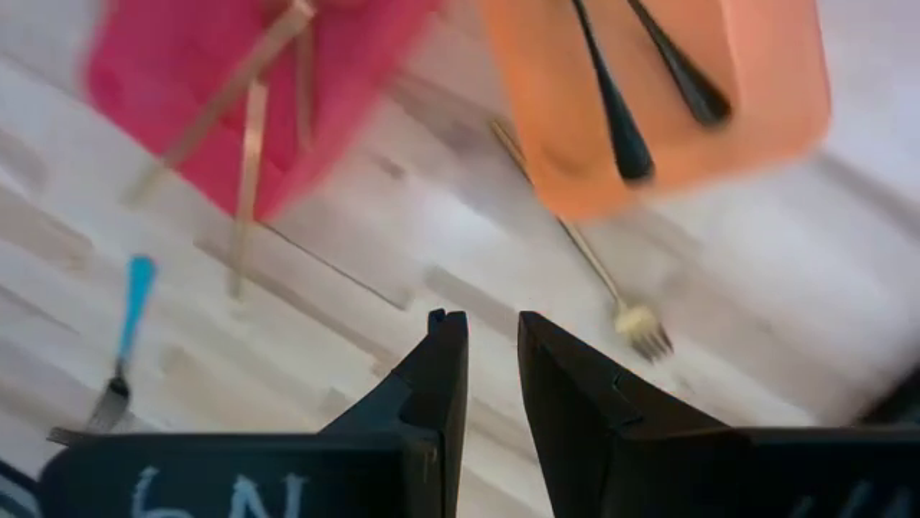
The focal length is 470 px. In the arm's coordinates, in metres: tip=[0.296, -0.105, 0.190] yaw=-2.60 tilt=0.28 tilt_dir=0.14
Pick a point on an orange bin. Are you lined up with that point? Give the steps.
Orange bin: at (749, 41)
Going straight down, the gripper lands at: (554, 210)
Error right in the picture ~ 0.096 m
Error up in the picture ~ 0.093 m
Picture right, in the arm's axes = (cos(yaw), sin(yaw)) = (cos(-2.60), sin(-2.60)) = (-0.857, -0.516)
Picture up, in the arm's axes = (-sin(yaw), cos(yaw)) = (0.516, -0.857)
Move = error right * picture right + error up * picture up = 0.096 * (-0.857, -0.516) + 0.093 * (0.516, -0.857) = (-0.034, -0.129) m
New position = tip + move = (0.296, -0.105) + (-0.034, -0.129) = (0.262, -0.234) m
Distance to move = sqrt((-0.034)**2 + (-0.129)**2) = 0.133 m
Lined up (within 0.02 m)? 0.133 >= 0.02, so no
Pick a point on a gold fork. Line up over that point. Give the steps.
Gold fork: at (637, 324)
Going straight down, the gripper lands at: (554, 210)
Error right in the picture ~ 0.055 m
Error up in the picture ~ -0.071 m
Picture right, in the arm's axes = (cos(yaw), sin(yaw)) = (cos(-2.60), sin(-2.60)) = (-0.857, -0.516)
Picture up, in the arm's axes = (-sin(yaw), cos(yaw)) = (0.516, -0.857)
Move = error right * picture right + error up * picture up = 0.055 * (-0.857, -0.516) + (-0.071) * (0.516, -0.857) = (-0.084, 0.032) m
New position = tip + move = (0.296, -0.105) + (-0.084, 0.032) = (0.212, -0.073) m
Distance to move = sqrt((-0.084)**2 + 0.032**2) = 0.090 m
Lined up before moving (within 0.02 m)? 0.090 >= 0.02, so no
